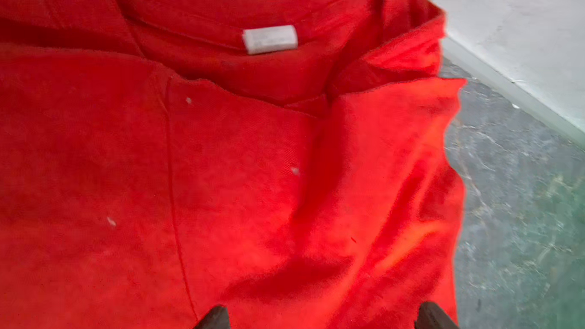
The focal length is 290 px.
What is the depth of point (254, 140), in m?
0.15
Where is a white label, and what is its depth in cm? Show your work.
Location: (266, 39)
Edges: (244, 42), (297, 36)
Size in the image = sqrt((297 - 244)**2 + (42 - 36)**2) = 53 px
Actual size ~ 2.9 cm
Depth = focal length * actual size / size in the image = 290 * 2.9 / 53 = 15.9 cm
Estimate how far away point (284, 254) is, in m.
0.15
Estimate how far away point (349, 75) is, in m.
0.17
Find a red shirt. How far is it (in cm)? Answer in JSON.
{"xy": [150, 175], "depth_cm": 12.7}
